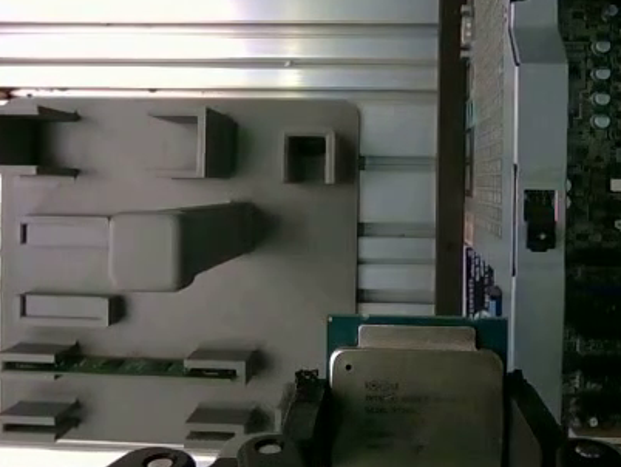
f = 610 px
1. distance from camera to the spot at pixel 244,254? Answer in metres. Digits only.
0.374
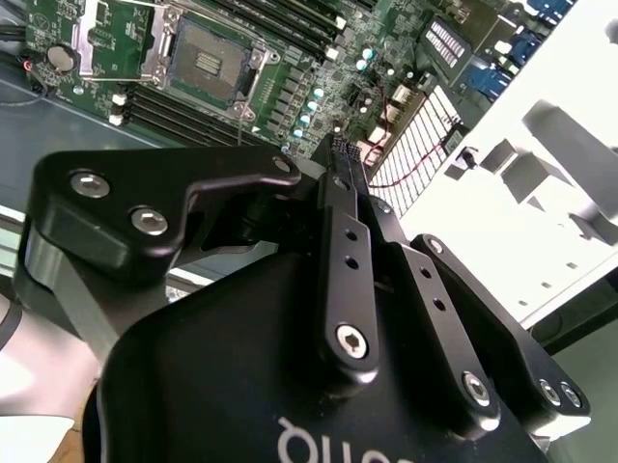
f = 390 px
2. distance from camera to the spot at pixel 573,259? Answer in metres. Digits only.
0.458
